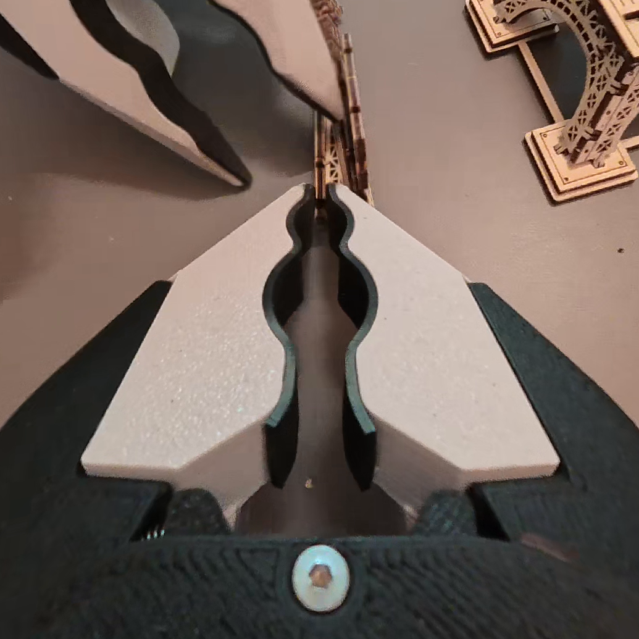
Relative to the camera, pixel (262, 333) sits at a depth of 8cm.
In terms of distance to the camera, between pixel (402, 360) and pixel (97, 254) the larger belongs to pixel (97, 254).
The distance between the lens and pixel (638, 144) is 14cm.
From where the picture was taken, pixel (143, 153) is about 18cm away.
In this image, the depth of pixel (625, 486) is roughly 7cm.
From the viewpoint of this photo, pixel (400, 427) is 7cm away.
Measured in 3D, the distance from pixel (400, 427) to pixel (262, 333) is 3cm.
